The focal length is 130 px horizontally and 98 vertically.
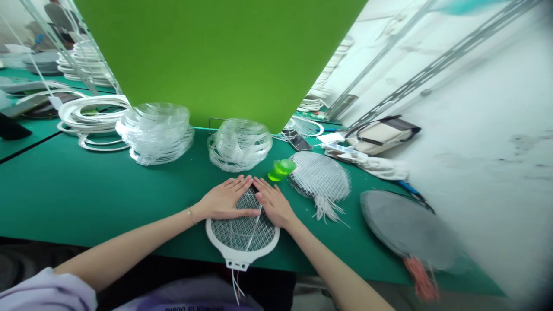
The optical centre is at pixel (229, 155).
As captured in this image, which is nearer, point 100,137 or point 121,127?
point 121,127

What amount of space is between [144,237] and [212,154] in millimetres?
297

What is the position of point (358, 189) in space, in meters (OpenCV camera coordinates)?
(0.421, 0.147, 0.441)

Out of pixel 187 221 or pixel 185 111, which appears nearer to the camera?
pixel 187 221

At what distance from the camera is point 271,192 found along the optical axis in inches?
13.92

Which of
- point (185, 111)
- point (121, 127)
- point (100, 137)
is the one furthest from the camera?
point (100, 137)

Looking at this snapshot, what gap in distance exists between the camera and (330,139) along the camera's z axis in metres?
0.624

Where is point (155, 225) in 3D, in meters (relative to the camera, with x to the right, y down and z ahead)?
(-0.141, 0.173, 0.252)

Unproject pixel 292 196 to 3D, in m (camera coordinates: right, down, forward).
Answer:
(0.184, 0.162, 0.398)

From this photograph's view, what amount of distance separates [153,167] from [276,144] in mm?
499

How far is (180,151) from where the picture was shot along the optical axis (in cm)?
44.0

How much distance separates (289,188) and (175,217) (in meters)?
0.327

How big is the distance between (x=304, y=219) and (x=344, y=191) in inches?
6.89

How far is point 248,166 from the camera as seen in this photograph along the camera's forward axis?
415 mm

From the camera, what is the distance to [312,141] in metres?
0.613

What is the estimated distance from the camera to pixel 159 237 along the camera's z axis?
0.806 ft

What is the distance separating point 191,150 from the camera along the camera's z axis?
48.0 centimetres

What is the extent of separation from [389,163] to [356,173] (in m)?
0.129

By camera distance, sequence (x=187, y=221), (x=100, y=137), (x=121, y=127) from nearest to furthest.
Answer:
(x=187, y=221) < (x=121, y=127) < (x=100, y=137)

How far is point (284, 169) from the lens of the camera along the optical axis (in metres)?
0.375

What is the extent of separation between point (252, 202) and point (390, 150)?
25.56 inches

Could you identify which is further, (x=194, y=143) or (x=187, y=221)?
(x=194, y=143)

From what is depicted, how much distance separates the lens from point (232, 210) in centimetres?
29.1
